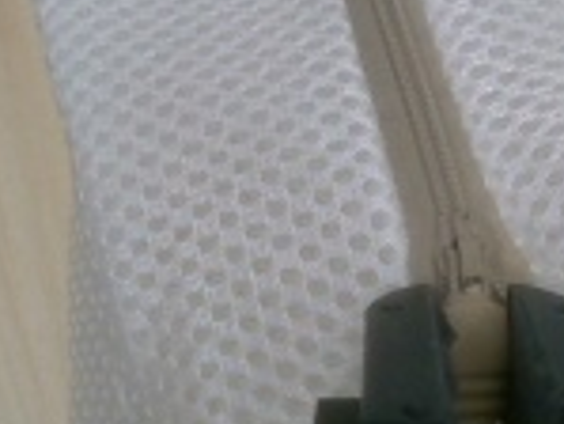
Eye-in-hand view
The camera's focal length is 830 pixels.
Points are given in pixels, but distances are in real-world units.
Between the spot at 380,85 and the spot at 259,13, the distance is 1.2 in.
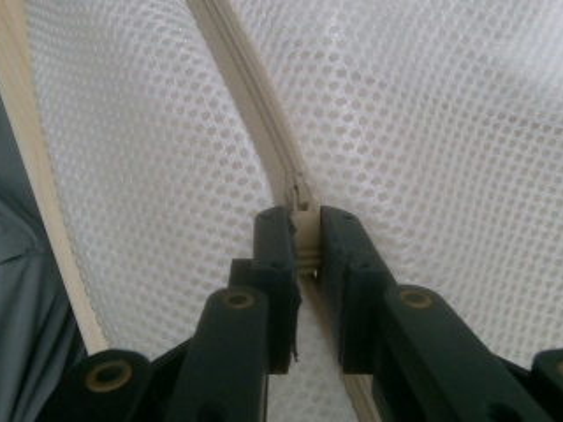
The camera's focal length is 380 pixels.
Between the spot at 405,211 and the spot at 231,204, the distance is 2.1 in.
